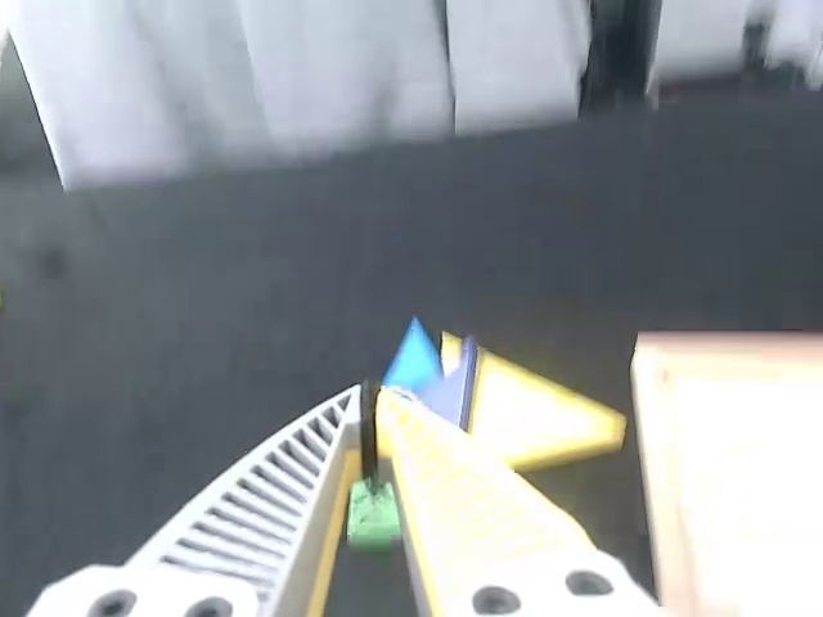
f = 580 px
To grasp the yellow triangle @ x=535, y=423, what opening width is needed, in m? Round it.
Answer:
About 0.06 meters, judging by the image.
